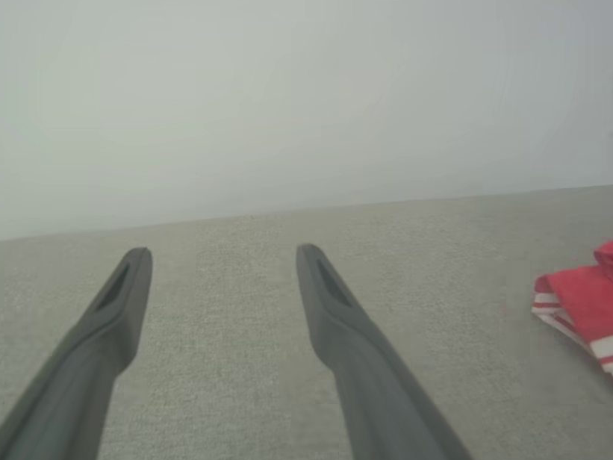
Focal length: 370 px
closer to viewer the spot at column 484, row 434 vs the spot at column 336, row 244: the spot at column 484, row 434
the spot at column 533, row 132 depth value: 68.1 cm
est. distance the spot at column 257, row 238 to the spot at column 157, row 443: 22.4 cm
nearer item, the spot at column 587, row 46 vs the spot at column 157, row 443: the spot at column 157, row 443
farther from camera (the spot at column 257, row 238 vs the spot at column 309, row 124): the spot at column 309, row 124
